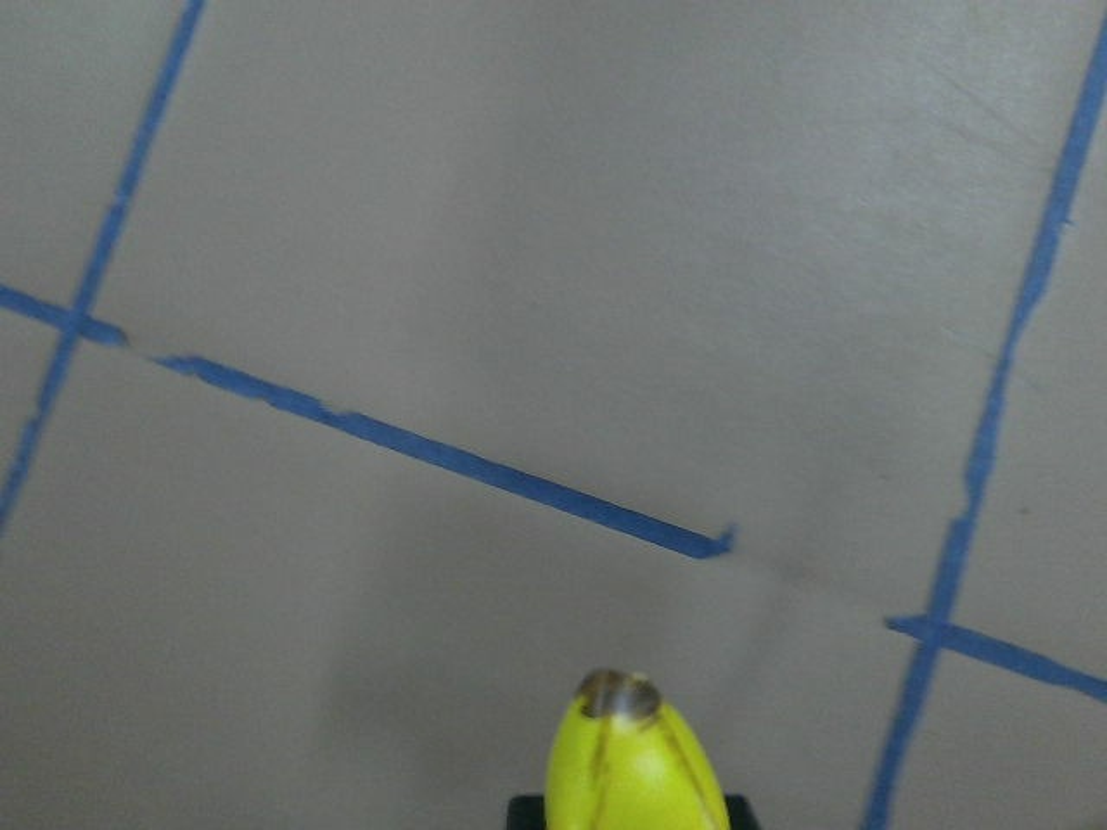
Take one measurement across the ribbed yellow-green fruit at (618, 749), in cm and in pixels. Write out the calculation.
Real span ≈ 2.4 cm
Edge pixels: (552, 749), (701, 749)
Apparent span = 701 − 552 = 149 px
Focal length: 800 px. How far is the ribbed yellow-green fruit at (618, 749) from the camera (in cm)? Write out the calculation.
Depth = focal length × real span / apparent span = 800 × 2.4 / 149 = 12.9 cm
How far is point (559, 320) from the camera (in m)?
0.348
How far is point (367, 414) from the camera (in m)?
0.352
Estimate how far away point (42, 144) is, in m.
0.384
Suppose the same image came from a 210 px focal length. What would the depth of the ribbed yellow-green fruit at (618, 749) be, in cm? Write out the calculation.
Depth = focal length × real span / apparent span = 210 × 2.4 / 149 = 3.4 cm
